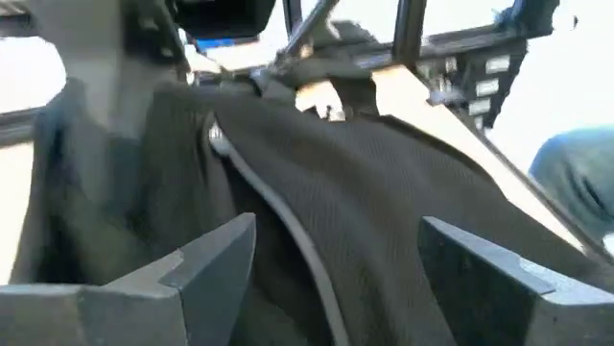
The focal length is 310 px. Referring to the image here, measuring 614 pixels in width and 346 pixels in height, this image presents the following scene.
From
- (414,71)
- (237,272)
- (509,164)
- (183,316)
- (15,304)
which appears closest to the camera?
(15,304)

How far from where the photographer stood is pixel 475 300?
7.5cm

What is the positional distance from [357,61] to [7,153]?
0.54 meters

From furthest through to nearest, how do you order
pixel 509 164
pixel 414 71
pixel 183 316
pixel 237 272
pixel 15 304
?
pixel 414 71, pixel 509 164, pixel 237 272, pixel 183 316, pixel 15 304

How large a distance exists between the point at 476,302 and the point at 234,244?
0.204ft

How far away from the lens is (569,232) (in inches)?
11.61

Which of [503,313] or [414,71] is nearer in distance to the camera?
[503,313]

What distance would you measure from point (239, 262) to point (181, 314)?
0.03 meters

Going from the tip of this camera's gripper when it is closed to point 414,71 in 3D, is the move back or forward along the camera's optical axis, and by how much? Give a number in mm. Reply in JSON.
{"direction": "forward", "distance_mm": 392}

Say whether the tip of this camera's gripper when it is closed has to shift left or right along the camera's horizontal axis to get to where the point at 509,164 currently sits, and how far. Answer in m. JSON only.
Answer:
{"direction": "right", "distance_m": 0.224}

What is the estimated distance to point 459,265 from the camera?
8.1cm

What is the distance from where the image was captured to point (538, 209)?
319 mm

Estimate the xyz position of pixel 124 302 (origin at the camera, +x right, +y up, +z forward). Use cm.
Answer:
(-2.6, -1.7, 4.3)

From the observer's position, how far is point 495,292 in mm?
67

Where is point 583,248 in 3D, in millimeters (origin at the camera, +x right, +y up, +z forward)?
(249, -66, 280)

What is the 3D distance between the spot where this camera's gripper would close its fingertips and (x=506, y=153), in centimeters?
35.2

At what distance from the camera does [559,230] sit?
29.8cm

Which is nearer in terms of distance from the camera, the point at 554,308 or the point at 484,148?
the point at 554,308

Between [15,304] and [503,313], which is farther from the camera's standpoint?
[503,313]

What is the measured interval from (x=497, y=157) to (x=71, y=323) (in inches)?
16.60

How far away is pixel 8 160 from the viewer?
1.421 ft

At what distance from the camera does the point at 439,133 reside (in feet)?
1.32

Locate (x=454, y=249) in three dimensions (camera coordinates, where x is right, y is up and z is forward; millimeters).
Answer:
(38, -19, 82)

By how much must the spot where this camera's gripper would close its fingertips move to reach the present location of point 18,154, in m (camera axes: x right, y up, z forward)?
(-0.429, 0.051, 0.333)

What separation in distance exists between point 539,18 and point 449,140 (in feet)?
0.99

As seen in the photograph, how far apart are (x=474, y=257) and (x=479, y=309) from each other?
0.01 metres

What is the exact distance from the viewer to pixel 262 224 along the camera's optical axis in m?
0.23
